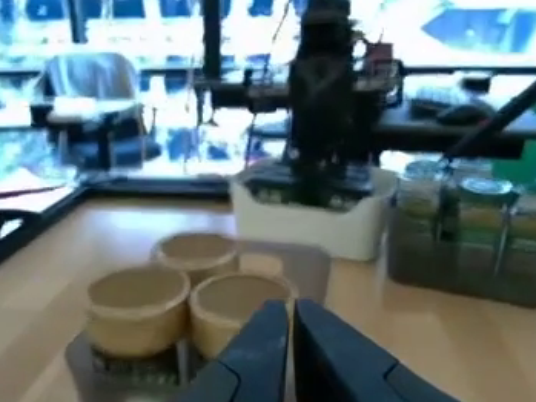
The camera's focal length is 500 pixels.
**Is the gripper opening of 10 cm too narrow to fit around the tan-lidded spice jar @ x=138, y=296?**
no

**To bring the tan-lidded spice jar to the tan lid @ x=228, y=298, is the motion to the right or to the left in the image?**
right

